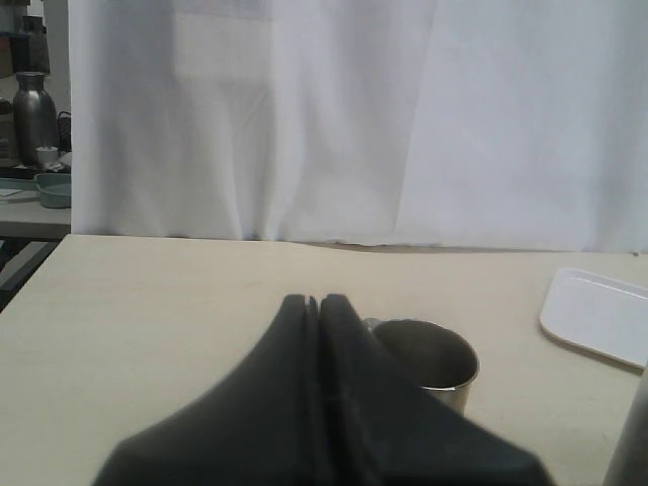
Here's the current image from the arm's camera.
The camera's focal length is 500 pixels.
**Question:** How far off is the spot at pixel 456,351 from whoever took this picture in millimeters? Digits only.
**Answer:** 392

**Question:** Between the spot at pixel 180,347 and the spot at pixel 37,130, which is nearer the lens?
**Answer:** spot at pixel 180,347

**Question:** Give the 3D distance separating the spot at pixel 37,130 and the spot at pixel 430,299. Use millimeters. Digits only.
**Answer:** 851

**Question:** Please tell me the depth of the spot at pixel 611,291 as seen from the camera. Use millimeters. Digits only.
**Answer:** 653

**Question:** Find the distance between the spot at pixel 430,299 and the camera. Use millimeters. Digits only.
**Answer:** 605

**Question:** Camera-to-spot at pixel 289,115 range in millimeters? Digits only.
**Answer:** 656

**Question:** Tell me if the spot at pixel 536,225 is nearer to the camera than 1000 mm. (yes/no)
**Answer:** yes

